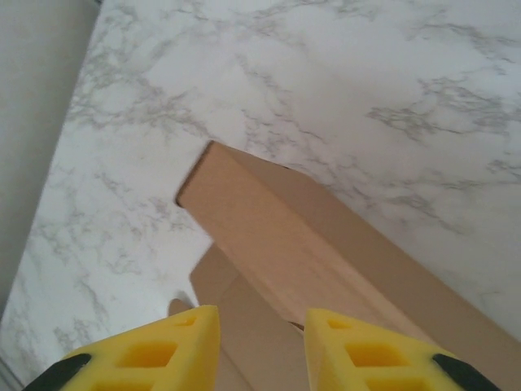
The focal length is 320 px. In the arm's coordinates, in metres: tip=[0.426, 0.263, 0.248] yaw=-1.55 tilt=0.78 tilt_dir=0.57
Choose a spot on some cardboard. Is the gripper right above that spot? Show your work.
Cardboard: at (306, 252)
Where the gripper would land: (332, 300)
Gap right in the image ≈ -0.013 m
Gap up in the image ≈ 0.023 m
Image right, in the arm's axes = (cos(yaw), sin(yaw)) = (cos(-1.55), sin(-1.55)) = (0.021, -1.000)
Image up, in the arm's axes = (-sin(yaw), cos(yaw)) = (1.000, 0.021)
Move = gap right · image right + gap up · image up = -0.013 · (0.021, -1.000) + 0.023 · (1.000, 0.021) = (0.023, 0.013) m
Goal = tip + move = (0.426, 0.263) + (0.023, 0.013) = (0.449, 0.276) m
Length of the move = √(0.023² + 0.013²) = 0.026 m
Lined up (within 0.02 m)? 0.026 ≥ 0.02, so no
